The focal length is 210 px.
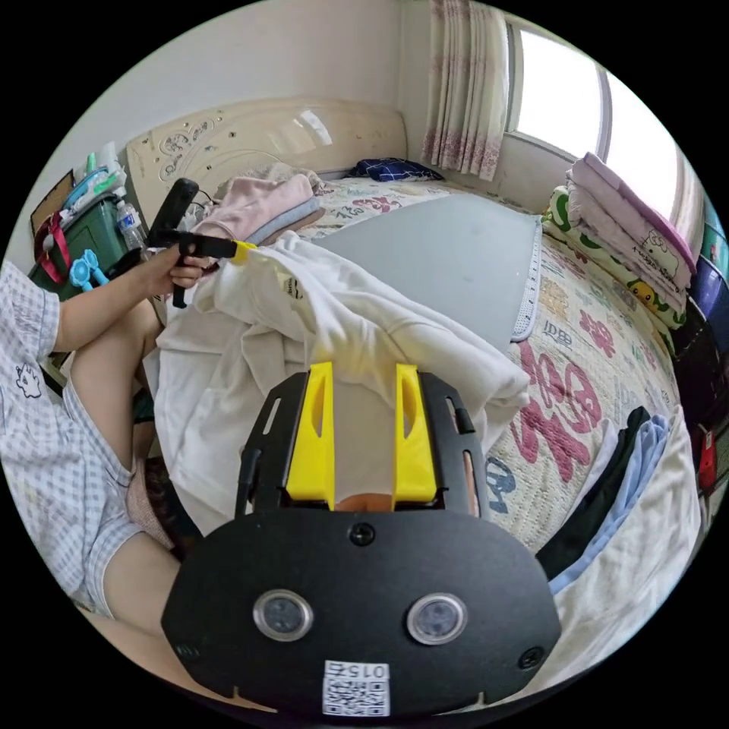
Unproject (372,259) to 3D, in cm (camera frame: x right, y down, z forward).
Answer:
(2.4, -31.0, 55.4)

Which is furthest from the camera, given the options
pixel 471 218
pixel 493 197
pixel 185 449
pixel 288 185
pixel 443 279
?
pixel 493 197

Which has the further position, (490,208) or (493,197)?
(493,197)

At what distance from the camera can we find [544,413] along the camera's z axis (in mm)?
348

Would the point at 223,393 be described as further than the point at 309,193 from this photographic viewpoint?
No

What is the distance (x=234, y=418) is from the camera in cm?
30.4

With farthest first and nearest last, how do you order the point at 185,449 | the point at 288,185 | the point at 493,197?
the point at 493,197 > the point at 288,185 > the point at 185,449

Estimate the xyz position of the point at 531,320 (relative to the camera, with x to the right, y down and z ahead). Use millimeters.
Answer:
(468, -139, 477)

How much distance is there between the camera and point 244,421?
302mm

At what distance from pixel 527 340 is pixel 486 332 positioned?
0.157m

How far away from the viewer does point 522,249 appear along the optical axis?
0.738 m

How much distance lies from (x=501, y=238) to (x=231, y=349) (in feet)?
3.771

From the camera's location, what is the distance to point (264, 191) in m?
0.735

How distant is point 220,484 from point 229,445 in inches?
2.48

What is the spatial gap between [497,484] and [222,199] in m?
1.682

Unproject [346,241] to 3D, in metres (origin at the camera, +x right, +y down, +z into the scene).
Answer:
(-0.056, -0.414, 0.620)

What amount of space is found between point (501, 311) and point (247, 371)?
22.65 inches

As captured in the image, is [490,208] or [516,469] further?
[490,208]

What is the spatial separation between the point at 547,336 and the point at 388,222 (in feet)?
2.378

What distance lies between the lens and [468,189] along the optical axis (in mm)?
1628

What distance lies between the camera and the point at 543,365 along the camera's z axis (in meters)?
0.407

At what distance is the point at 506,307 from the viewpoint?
47.0 centimetres

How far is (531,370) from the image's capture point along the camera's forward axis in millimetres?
401
